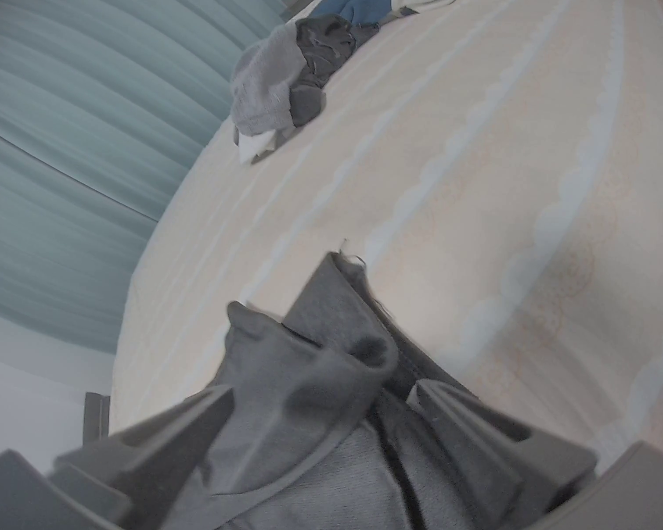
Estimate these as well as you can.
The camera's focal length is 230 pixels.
**Question:** Find the difference in distance from the camera, the spot at pixel <196, 268> versus the spot at pixel <523, 259>.
a. 24.0 centimeters b. 13.0 centimeters
**Answer:** a.

**Question:** The spot at pixel <307, 85> — depth?
a. 28.1 centimeters b. 19.8 centimeters
**Answer:** a.

**Question:** How far is the spot at pixel <398, 411> from the spot at pixel <127, 408>?
a. 34.8 centimeters b. 69.0 centimeters
**Answer:** b.

**Question:** What's the camera depth reading for the spot at pixel <127, 408>?
a. 26.1 centimeters b. 82.7 centimeters c. 56.3 centimeters d. 38.3 centimeters
**Answer:** d.

**Question:** Which of the two, the spot at pixel <398, 411> or the spot at pixel <153, 339>, is further from the camera?
a. the spot at pixel <398, 411> b. the spot at pixel <153, 339>
**Answer:** b.

**Question:** please estimate depth for the spot at pixel <481, 184>
a. 6.1 centimeters b. 11.2 centimeters
**Answer:** b.

